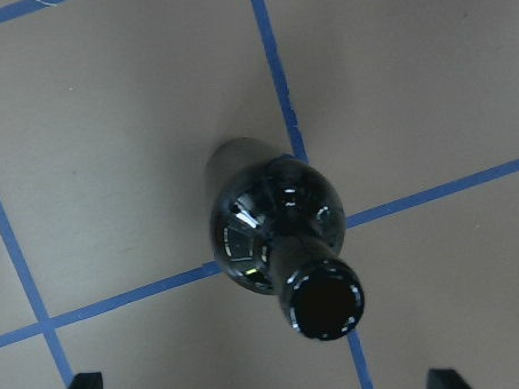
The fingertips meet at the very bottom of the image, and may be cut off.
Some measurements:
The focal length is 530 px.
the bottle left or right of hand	right
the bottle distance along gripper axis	0.093 m
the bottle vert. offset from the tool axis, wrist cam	0.036 m up
